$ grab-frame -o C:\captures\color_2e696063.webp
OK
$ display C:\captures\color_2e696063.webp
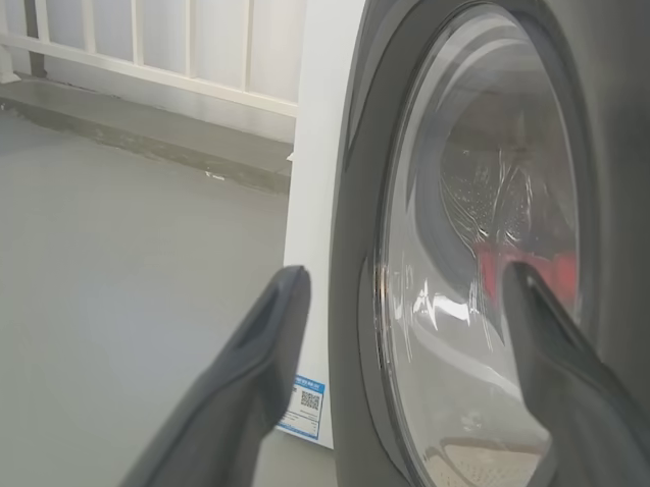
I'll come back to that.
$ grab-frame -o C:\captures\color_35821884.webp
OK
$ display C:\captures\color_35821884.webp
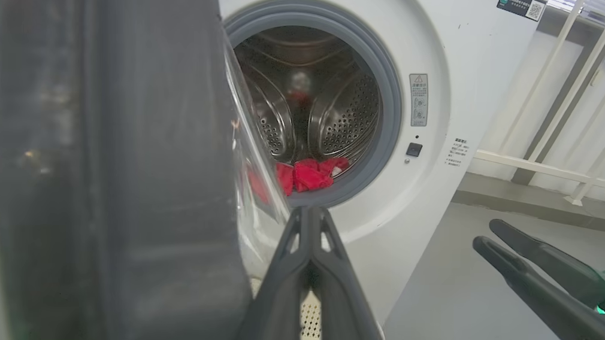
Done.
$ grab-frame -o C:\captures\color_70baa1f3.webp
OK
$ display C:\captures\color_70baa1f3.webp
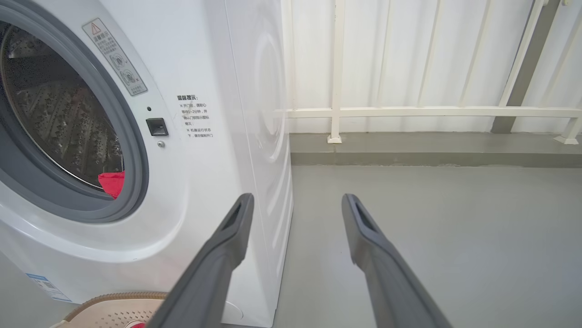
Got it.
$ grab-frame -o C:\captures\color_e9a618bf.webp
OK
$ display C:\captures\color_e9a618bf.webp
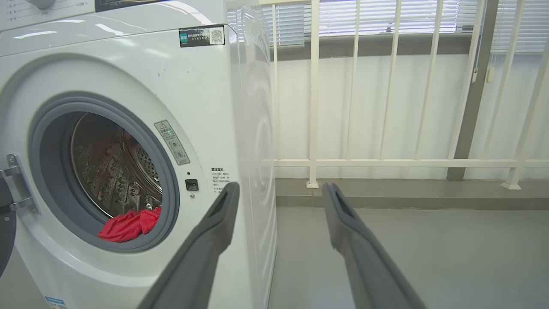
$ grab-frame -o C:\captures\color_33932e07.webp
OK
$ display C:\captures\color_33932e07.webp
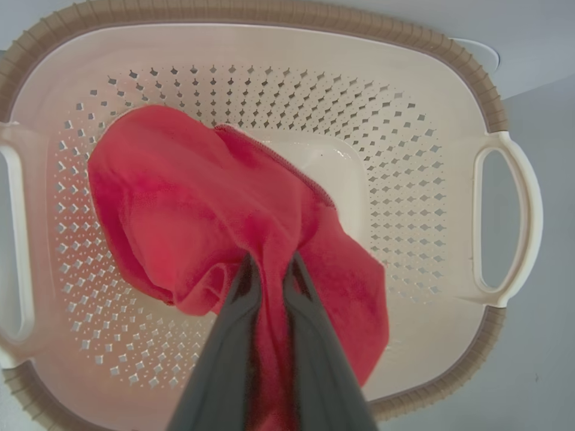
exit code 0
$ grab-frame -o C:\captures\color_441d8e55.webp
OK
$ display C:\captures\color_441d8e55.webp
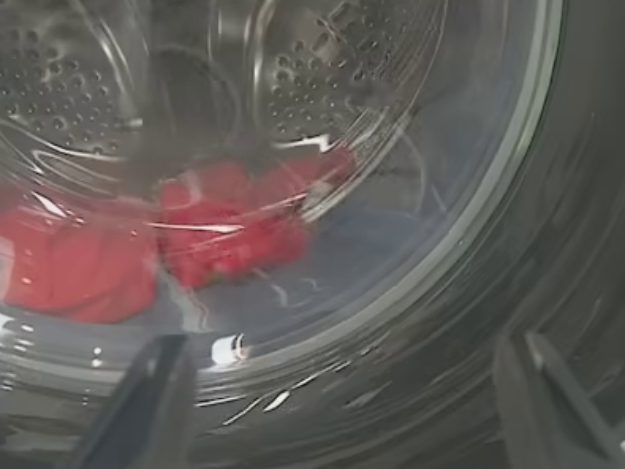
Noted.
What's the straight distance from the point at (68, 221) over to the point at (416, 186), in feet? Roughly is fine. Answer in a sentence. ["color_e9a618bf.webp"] It comes to 5 feet.
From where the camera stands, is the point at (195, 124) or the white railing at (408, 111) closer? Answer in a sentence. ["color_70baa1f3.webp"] It looks like the point at (195, 124) is nearer.
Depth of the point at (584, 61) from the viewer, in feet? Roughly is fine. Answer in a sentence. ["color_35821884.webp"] Its depth is about 4 feet.
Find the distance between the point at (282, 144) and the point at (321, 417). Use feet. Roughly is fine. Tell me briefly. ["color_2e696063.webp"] 4 feet or so.
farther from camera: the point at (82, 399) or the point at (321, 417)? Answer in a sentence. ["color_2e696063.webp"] The point at (82, 399) is farther.
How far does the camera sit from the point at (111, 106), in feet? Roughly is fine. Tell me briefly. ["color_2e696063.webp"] Approximately 6 feet.
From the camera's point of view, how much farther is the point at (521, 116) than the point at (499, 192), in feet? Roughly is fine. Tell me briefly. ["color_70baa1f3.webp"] Roughly 1 foot farther from the camera.
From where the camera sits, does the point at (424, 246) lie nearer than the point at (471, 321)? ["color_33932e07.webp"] no
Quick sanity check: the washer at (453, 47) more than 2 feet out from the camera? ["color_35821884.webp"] no
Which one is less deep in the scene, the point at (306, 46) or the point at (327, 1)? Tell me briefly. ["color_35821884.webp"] The point at (327, 1).
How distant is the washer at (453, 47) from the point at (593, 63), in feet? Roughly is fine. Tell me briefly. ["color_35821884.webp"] About 5 feet apart.
